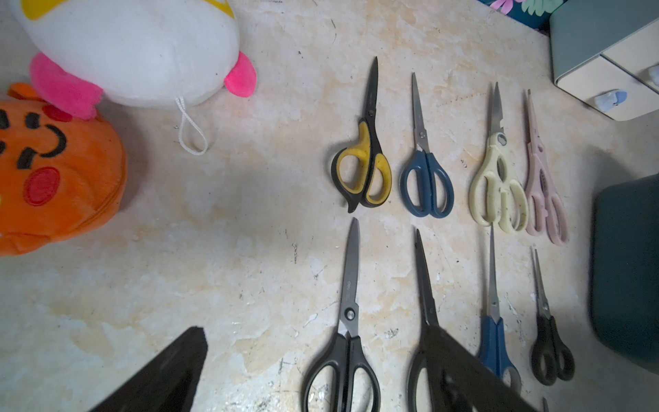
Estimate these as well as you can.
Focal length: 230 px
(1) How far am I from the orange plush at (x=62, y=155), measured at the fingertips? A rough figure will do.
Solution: Approx. 17 centimetres
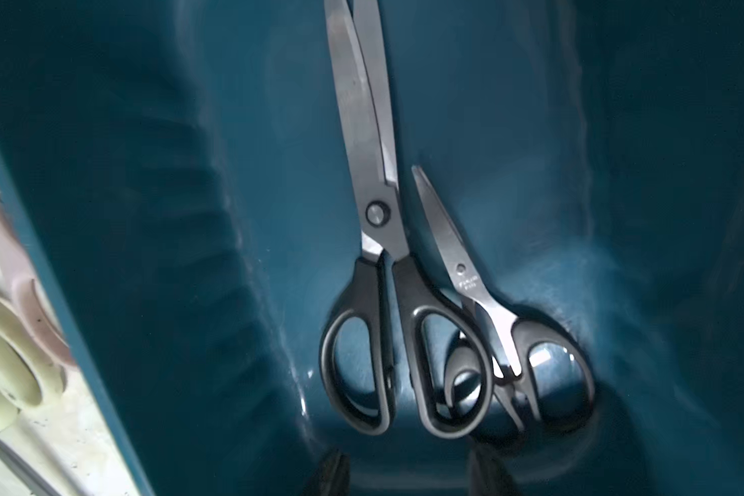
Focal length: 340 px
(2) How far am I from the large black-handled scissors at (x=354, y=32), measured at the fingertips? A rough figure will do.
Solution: Approx. 13 centimetres
